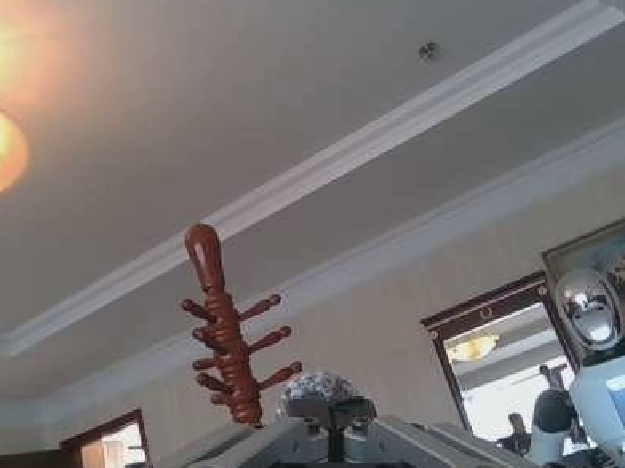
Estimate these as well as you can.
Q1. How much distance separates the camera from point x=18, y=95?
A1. Approximately 2.24m

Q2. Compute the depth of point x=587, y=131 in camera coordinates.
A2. Approximately 3.48m

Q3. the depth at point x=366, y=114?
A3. Approximately 2.96m

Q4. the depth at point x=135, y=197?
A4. Approximately 3.05m

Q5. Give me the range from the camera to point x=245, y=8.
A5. Approximately 2.18m

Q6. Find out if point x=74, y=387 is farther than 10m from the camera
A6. Nope

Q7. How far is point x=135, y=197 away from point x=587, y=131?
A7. Approximately 2.43m

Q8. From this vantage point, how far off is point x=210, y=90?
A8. Approximately 2.51m

